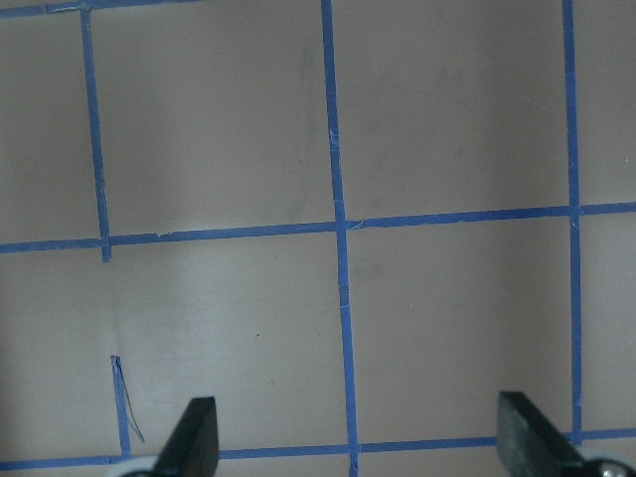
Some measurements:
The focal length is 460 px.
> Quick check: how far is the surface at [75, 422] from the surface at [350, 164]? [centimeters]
40.5
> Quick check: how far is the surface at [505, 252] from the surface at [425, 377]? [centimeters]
15.3
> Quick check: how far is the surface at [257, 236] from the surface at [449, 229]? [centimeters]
19.6
